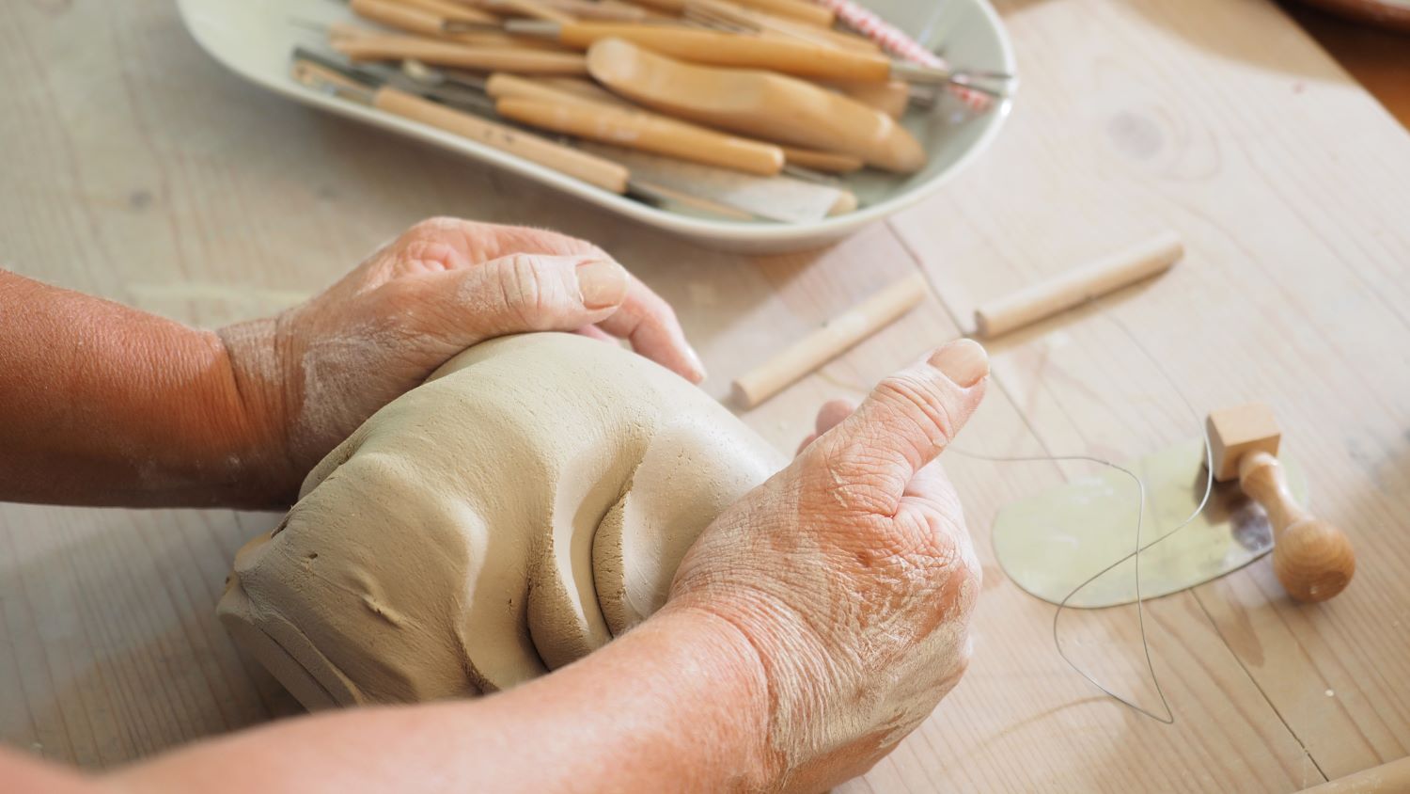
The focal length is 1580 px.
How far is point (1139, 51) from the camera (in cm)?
80.3
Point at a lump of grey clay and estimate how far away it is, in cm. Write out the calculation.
Location: (490, 523)
Edge pixels: (240, 642), (730, 413)
Size in pixels = √((730 - 240)² + (642 - 413)²) = 541 px
Physical size ≈ 17.5 cm
Depth = focal length × physical size / size in pixels = 1580 × 17.5 / 541 = 51.1 cm
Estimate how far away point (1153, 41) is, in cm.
80.7
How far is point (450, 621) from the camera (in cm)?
49.7
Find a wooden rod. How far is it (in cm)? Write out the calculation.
Location: (1077, 285)
Edge pixels: (975, 327), (1182, 245)
Size in pixels = √((1182 - 975)² + (327 - 245)²) = 223 px
Physical size ≈ 9.7 cm
Depth = focal length × physical size / size in pixels = 1580 × 9.7 / 223 = 68.7 cm
